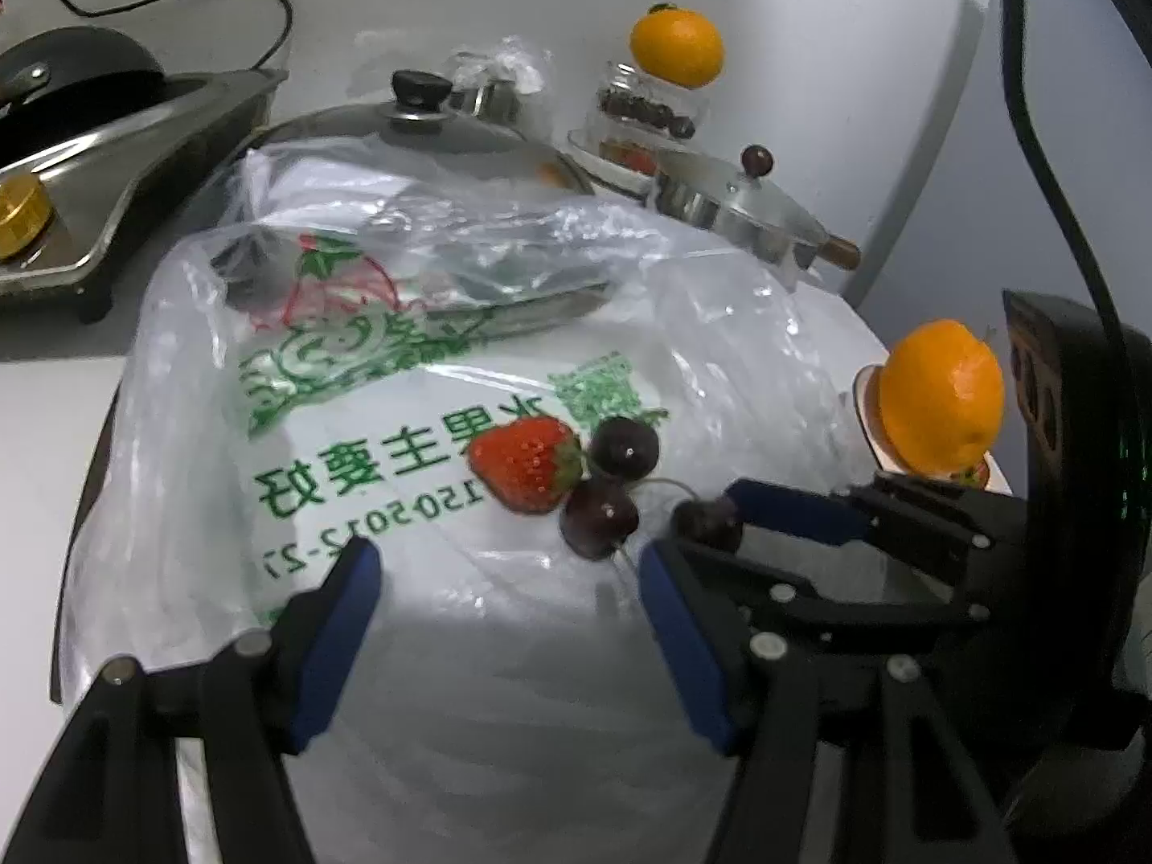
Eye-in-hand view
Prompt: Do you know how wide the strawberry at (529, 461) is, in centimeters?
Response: From the image, the width of the strawberry at (529, 461) is estimated at 3.4 cm.

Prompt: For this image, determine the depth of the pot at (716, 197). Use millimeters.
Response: The estimated depth of the pot at (716, 197) from the camera is 306 mm.

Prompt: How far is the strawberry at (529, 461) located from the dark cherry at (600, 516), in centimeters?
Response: From the strawberry at (529, 461) to the dark cherry at (600, 516) it is 2.9 cm.

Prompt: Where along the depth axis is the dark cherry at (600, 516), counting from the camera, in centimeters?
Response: In this image, the depth of the dark cherry at (600, 516) is roughly 15.4 cm.

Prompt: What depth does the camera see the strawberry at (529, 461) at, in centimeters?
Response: From the viewpoint of this photo, the strawberry at (529, 461) is 15.9 cm away.

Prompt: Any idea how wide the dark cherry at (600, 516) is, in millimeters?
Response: The estimated width of the dark cherry at (600, 516) is 24 mm.

